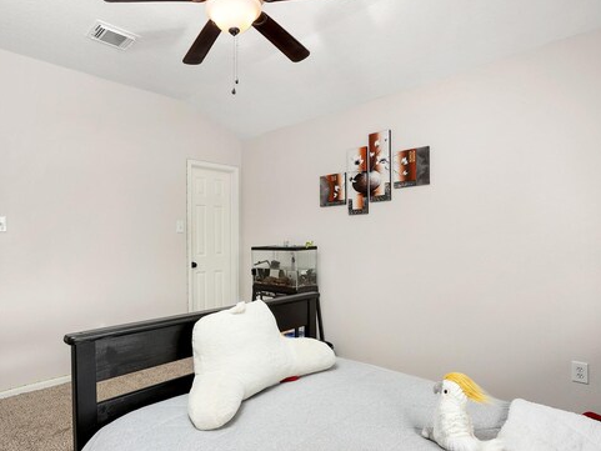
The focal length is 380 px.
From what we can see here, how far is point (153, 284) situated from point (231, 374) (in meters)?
2.57

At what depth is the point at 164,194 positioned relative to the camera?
3694 millimetres

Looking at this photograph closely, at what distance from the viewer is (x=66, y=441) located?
202 cm

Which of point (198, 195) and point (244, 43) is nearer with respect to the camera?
point (244, 43)

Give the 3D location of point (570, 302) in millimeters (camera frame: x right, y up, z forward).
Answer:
(1586, -463, 2345)

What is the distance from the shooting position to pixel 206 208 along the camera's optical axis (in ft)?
13.5

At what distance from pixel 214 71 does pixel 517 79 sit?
2270 mm

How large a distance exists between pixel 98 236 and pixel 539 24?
11.5 feet

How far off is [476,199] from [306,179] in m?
1.60

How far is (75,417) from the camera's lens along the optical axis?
1206 millimetres

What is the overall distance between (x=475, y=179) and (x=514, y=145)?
0.99 feet

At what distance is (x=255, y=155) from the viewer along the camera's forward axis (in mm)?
4285

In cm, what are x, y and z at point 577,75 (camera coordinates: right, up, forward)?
(161, 87, 238)

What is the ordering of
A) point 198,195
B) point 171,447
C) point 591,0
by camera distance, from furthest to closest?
point 198,195
point 591,0
point 171,447

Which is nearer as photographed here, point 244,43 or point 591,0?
point 591,0

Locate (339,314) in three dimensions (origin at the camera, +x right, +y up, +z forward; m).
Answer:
(0.34, -0.81, 3.48)

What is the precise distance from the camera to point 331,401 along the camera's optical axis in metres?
1.37

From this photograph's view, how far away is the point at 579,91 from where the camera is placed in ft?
7.78

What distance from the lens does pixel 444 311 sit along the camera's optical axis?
9.33ft

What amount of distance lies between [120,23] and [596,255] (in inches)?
128

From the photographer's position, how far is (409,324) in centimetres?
303

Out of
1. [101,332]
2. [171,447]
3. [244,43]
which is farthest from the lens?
[244,43]

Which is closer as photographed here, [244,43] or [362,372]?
[362,372]
